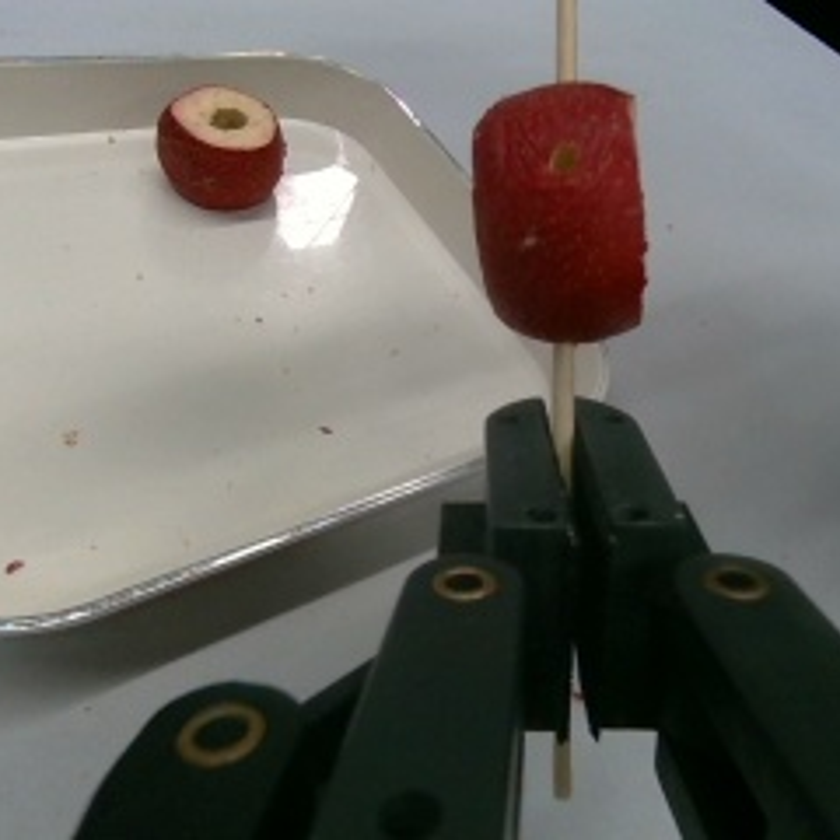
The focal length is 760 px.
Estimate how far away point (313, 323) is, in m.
0.181
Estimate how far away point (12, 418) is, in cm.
14.5
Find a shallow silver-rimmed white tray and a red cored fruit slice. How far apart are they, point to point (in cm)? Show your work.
Shallow silver-rimmed white tray: at (124, 383), depth ≈ 15.7 cm
Red cored fruit slice: at (222, 141), depth ≈ 18.4 cm
Difference across the image ≈ 6.1 cm
Depth difference = 18.4 − 15.7 = 2.7 cm
Straight-line distance = √(difference across the image² + depth difference²) = √(6.1² + 2.7²) = 6.7 cm
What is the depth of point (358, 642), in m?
0.139
